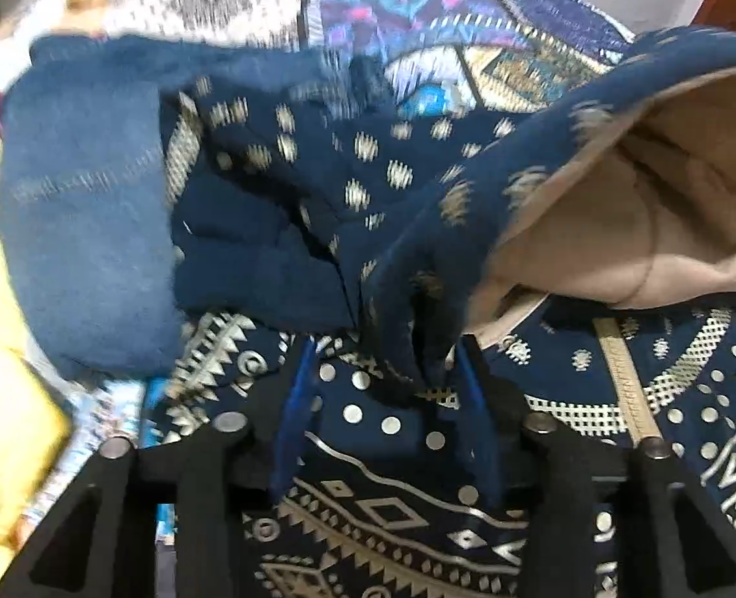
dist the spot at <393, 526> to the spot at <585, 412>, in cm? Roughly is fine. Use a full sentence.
Measured in 3D, the distance from the spot at <393, 526> to the spot at <585, 412> is 9 centimeters.
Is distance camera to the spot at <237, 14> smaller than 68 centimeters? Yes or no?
Yes
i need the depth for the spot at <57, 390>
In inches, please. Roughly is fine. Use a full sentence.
The spot at <57, 390> lies at roughly 7 inches from the camera.
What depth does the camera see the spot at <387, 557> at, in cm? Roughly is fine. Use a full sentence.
From the viewpoint of this photo, the spot at <387, 557> is 14 centimeters away.
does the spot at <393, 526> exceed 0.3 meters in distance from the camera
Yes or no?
No
